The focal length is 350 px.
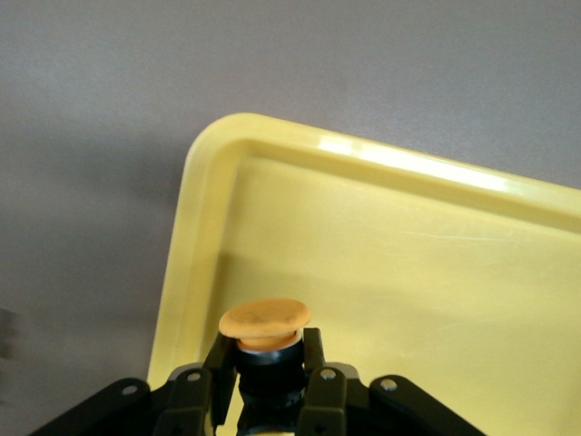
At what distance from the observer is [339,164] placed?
0.685 ft

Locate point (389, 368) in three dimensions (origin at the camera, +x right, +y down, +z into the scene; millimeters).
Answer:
(68, 104, 244)

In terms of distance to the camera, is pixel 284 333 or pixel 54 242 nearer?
pixel 284 333

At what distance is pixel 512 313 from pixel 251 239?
0.182 meters

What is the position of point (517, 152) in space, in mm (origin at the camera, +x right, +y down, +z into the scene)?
(141, -42, 218)

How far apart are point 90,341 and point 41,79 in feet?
0.594

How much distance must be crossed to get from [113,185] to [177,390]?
0.551ft

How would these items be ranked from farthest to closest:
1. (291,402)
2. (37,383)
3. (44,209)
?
(37,383), (44,209), (291,402)

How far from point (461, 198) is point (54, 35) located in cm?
27.6

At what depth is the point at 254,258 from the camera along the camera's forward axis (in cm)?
23.6

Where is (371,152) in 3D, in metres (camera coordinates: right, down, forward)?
(0.044, -0.038, 0.197)

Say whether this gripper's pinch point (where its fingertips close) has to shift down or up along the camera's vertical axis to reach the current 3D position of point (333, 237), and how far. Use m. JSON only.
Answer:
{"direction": "up", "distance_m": 0.048}

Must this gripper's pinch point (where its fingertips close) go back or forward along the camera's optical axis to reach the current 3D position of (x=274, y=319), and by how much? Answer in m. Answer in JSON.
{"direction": "back", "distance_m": 0.022}

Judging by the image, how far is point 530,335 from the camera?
0.236 meters

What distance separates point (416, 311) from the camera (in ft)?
0.776

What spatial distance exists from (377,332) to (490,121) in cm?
15.5

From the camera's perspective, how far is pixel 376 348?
0.794 ft

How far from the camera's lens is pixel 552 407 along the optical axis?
0.243m

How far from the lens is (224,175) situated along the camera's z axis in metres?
0.218

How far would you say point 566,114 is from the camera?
0.700ft

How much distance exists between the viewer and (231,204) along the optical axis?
0.231m

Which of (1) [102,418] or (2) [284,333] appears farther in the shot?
(2) [284,333]

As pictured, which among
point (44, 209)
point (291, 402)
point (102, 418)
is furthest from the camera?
point (44, 209)

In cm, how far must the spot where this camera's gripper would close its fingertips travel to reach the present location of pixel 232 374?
2.2

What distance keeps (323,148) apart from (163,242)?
12.5 cm

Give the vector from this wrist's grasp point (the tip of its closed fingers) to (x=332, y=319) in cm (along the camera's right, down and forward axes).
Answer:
(3.8, 0.9, 7.7)

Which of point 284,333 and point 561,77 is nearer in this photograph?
point 284,333
